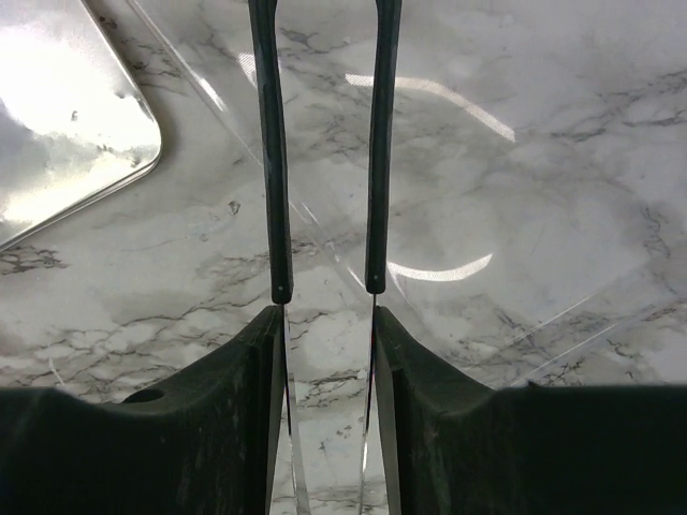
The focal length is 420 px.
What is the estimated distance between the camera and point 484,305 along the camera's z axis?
0.860ft

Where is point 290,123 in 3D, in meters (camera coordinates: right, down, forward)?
(-0.029, -0.071, 0.218)

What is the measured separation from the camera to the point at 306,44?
0.672 ft

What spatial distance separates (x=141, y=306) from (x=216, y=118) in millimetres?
120

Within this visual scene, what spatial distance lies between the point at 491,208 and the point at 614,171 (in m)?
0.073

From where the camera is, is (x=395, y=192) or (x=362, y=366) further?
(x=362, y=366)

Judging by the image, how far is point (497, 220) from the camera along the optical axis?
243 millimetres

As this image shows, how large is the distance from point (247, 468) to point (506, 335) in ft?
0.724

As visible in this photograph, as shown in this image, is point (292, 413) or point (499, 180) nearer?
point (499, 180)

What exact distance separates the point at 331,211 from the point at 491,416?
20.5 cm

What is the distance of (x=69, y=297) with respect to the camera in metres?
0.245

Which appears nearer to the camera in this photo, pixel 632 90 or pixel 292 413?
pixel 632 90

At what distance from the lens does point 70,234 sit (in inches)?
9.13

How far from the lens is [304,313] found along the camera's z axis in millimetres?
258

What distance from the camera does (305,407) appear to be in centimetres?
28.3

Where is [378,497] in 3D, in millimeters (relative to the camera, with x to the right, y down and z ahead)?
(24, 179, 316)

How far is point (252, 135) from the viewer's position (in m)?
0.219

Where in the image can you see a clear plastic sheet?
(516,214)
